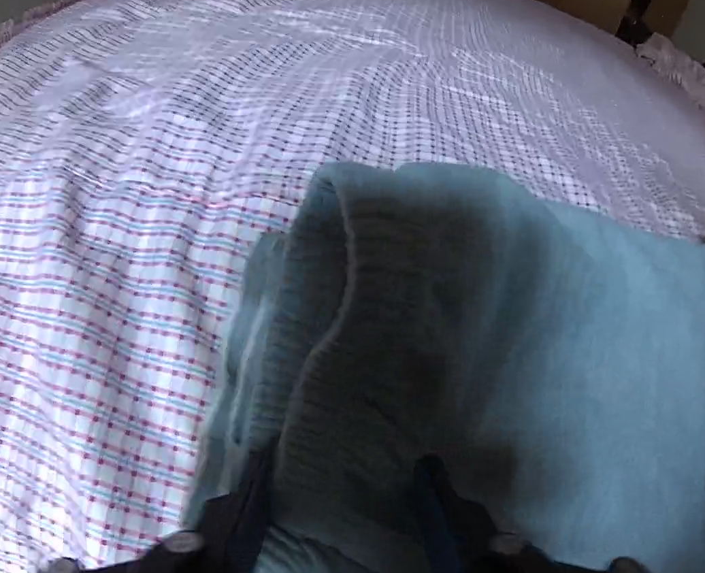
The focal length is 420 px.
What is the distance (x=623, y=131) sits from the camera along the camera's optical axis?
0.328 m

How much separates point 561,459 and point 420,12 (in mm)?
491

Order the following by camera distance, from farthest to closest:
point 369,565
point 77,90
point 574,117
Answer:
1. point 574,117
2. point 77,90
3. point 369,565

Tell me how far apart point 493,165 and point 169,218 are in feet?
0.529

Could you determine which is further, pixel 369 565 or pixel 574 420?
pixel 574 420

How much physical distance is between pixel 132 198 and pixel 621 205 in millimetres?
271

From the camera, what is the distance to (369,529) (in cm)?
9.8

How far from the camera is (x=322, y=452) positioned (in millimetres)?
103

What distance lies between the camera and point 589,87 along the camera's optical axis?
39.5cm

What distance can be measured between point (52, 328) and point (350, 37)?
0.306m

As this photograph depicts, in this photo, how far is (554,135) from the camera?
263 millimetres

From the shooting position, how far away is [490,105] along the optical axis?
0.875 feet

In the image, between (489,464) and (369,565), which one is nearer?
(369,565)

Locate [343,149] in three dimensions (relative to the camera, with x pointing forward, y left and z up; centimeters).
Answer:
(18.9, 0.4, 6.4)

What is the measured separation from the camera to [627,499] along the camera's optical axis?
0.116 meters

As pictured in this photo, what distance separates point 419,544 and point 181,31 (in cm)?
37.0

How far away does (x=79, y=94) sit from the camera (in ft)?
0.647

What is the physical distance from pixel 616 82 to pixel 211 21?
547 mm

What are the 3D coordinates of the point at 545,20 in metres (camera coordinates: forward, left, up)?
(0.682, -0.399, 0.577)

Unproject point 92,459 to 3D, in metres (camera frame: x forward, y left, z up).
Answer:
(0.108, 0.085, -0.053)

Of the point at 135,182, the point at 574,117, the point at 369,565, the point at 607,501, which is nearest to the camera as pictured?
the point at 369,565

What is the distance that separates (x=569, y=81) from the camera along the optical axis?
1.248 feet

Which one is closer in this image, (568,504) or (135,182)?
(568,504)
